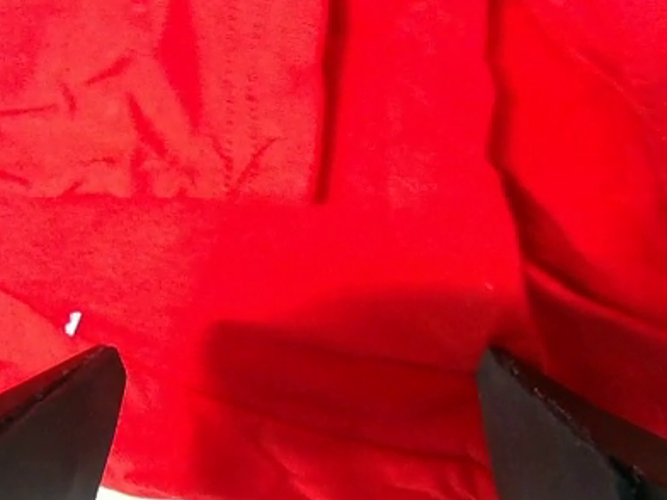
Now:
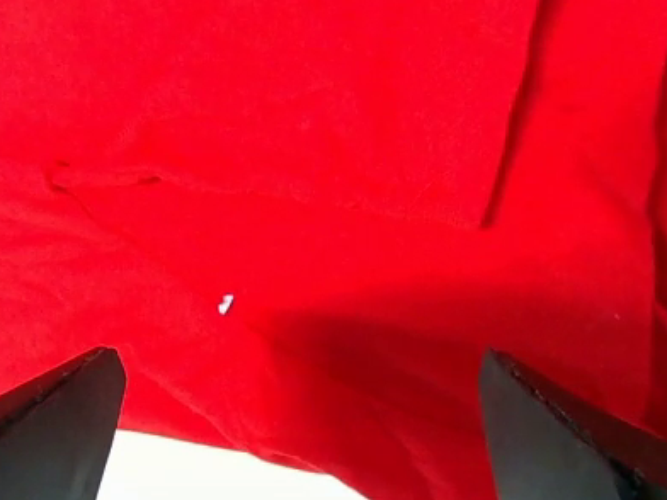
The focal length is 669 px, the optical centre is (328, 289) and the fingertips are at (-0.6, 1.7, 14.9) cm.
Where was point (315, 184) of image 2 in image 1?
[137, 177]
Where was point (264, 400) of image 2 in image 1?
[133, 429]
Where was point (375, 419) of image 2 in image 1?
[249, 436]
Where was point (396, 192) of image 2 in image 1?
[217, 172]
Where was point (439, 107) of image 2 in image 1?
[246, 68]
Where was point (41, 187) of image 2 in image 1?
out of view
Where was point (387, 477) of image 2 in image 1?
out of view
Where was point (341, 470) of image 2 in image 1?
[217, 499]
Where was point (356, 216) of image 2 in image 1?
[185, 206]
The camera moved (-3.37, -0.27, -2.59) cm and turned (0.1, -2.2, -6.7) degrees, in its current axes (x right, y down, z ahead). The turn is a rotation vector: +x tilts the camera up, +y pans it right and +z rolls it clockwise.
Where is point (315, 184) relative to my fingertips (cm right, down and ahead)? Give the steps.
Same point in image 1: (137, 177)
Lens distortion: small
Without the rotation = (137, 177) rotated by (-0.1, 2.2, 6.7) degrees = (179, 159)
Disparity in x = 179 - 315 = -136 px
Pixels from centre = 179 - 328 = -149 px
Depth = (focal length × move right - pixels from centre × move ahead) / disparity = (669 × (-3.37) - (-149) × (-2.59)) / (-136) = (-2254.53 - 385.91) / (-136) = -2640.44 / (-136) = 19.4 cm
Right of the camera = (x - centre x) × depth / focal length = (315 - 328) × 19.4 / 669 = -0.4 cm
Down from the camera = (y - centre y) × depth / focal length = (184 - 289) × 19.4 / 669 = -3.0 cm
From the fingertips = (right, down, depth) - fingertips = (-0.4, -3.0, 19.4) - (-0.6, 1.7, 14.9) = (0.2, -4.7, 4.5) cm
Between the fingers? no
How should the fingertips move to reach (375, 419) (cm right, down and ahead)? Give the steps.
Same point in image 1: (249, 436)
Lens distortion: small
Without the rotation = (249, 436) rotated by (-0.1, 2.2, 6.7) degrees = (258, 428)
Disparity in x = 258 - 375 = -117 px
Pixels from centre = 258 - 328 = -70 px
Depth = (focal length × move right - pixels from centre × move ahead) / disparity = (669 × (-3.37) - (-70) × (-2.59)) / (-117) = (-2254.53 - 181.3) / (-117) = -2435.83 / (-117) = 20.8 cm
Right of the camera = (x - centre x) × depth / focal length = (375 - 328) × 20.8 / 669 = 1.5 cm
Down from the camera = (y - centre y) × depth / focal length = (419 - 289) × 20.8 / 669 = 4.0 cm
From the fingertips = (right, down, depth) - fingertips = (1.5, 4.0, 20.8) - (-0.6, 1.7, 14.9) = (2.1, 2.3, 5.9) cm
Between the fingers? no
